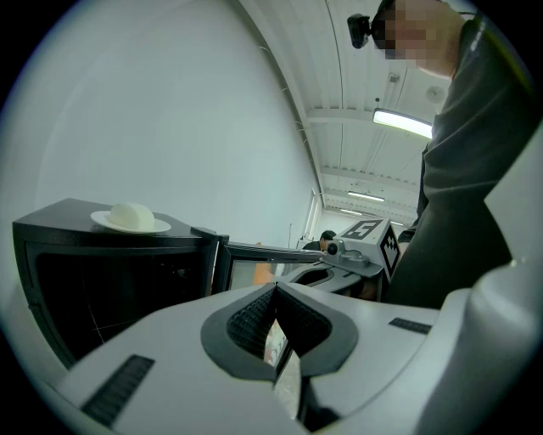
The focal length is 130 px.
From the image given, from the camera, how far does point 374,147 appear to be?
1809 mm

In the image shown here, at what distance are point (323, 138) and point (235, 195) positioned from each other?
85.61 inches

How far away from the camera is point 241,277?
1.016 feet

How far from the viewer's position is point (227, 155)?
88.8 centimetres

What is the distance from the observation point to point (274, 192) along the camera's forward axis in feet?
5.358

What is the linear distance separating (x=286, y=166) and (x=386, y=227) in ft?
5.943

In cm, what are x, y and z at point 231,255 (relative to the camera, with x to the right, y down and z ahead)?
(-9.0, 7.9, 26.1)

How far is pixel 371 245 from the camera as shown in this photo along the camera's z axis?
12.6cm

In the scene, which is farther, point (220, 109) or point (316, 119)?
point (316, 119)

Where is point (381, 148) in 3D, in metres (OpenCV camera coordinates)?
(1.969, -1.279, 1.748)

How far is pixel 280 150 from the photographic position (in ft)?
5.071

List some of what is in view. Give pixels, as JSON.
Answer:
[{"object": "plate", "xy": [103, 220]}]

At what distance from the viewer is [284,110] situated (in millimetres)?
1393

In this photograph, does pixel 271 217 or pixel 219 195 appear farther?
pixel 271 217

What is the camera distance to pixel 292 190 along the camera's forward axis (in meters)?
2.116

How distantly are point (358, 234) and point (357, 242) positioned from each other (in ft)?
0.063

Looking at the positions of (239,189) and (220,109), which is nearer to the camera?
(220,109)

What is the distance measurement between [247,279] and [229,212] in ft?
2.673
